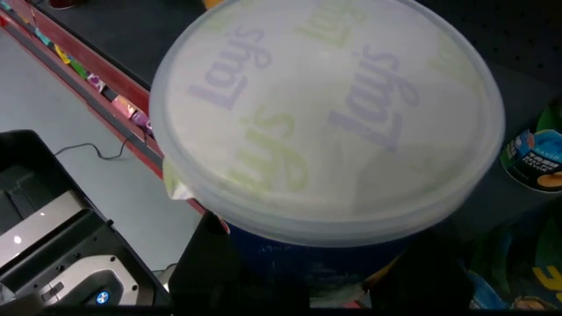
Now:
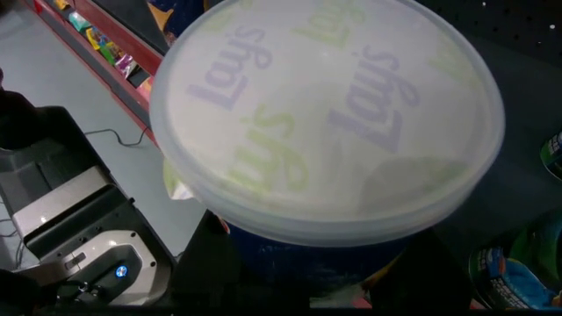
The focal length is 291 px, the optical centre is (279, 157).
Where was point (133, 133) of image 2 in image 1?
[113, 146]
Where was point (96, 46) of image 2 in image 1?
[66, 60]
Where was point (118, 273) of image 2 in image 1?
[100, 299]
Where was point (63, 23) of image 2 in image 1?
[30, 37]
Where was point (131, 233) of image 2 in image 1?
[110, 258]
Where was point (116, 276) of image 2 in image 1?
[97, 302]
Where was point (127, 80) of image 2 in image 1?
[102, 94]
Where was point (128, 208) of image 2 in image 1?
[107, 231]
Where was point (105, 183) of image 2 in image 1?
[81, 207]
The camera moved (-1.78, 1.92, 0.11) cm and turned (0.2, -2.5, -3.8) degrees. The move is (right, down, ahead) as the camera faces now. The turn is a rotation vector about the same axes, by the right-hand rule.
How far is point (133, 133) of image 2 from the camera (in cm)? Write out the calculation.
Match in image 1: (113, 146)
Lens distortion: small
Corrected for the turn = (113, 146) rotated by (-0.2, 2.5, 3.8) degrees = (130, 137)
Shift in y = 137 - 133 = 4 px, too small to triangulate
Depth ≈ 149.9 cm
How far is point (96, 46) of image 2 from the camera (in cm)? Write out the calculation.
Match in image 1: (66, 60)
Lens distortion: small
Corrected for the turn = (66, 60) rotated by (-0.2, 2.5, 3.8) degrees = (92, 51)
Shift in y = 51 - 46 = 5 px, too small to triangulate
Depth ≈ 111.3 cm
